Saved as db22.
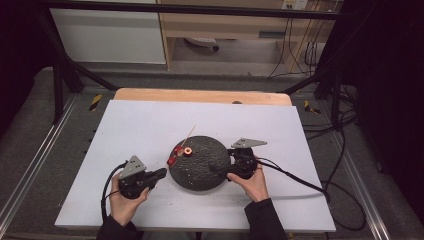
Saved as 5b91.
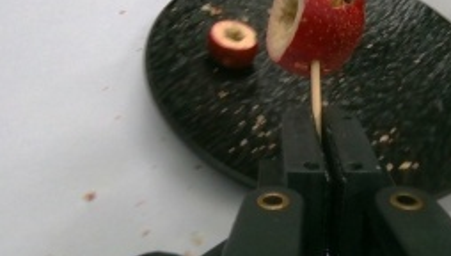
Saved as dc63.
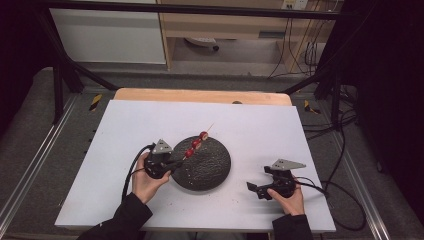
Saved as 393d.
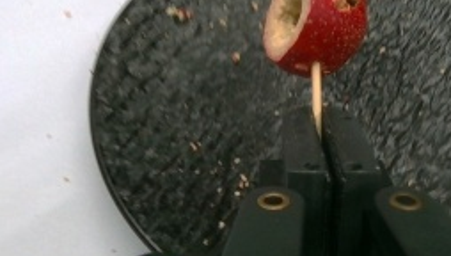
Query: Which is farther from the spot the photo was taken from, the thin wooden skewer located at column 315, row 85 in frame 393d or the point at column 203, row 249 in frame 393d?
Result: The point at column 203, row 249 in frame 393d sits farther back.
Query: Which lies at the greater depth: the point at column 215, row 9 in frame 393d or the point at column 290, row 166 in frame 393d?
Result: I'd go with the point at column 215, row 9 in frame 393d.
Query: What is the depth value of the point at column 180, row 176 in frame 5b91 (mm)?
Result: The point at column 180, row 176 in frame 5b91 sits about 193 millimeters away.
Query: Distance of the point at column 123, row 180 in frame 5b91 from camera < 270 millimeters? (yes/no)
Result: yes
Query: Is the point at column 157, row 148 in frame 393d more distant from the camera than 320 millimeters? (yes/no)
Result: no
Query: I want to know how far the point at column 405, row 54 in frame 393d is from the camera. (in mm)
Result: Somewhere near 195 millimeters.
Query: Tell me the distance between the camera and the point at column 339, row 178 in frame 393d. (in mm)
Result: 76 millimeters, roughly.
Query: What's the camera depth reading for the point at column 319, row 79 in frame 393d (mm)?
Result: 109 millimeters.
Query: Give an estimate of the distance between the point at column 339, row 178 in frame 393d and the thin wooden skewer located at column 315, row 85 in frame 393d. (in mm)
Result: My estimate is 39 millimeters.
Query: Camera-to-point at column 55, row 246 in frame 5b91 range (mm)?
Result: 171 millimeters or so.
